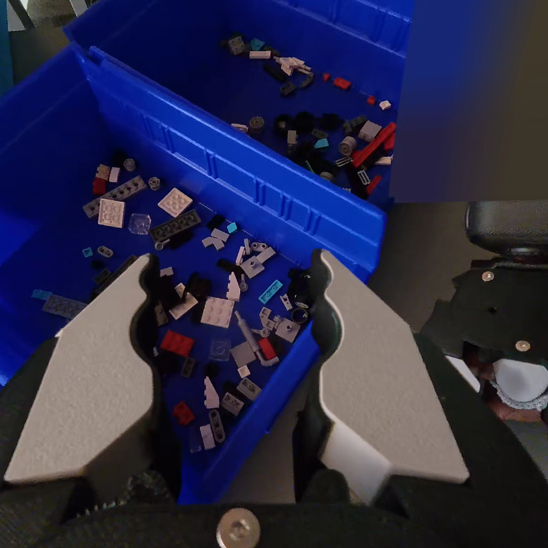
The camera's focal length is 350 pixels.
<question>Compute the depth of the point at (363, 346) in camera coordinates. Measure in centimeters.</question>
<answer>9.0 cm</answer>
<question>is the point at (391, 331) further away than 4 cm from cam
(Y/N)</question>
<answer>Y</answer>
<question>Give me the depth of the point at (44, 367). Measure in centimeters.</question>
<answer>7.6 cm</answer>
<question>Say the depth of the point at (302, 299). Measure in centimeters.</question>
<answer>29.2 cm</answer>
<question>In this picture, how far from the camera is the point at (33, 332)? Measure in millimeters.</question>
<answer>276 mm</answer>
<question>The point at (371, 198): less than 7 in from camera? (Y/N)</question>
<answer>N</answer>
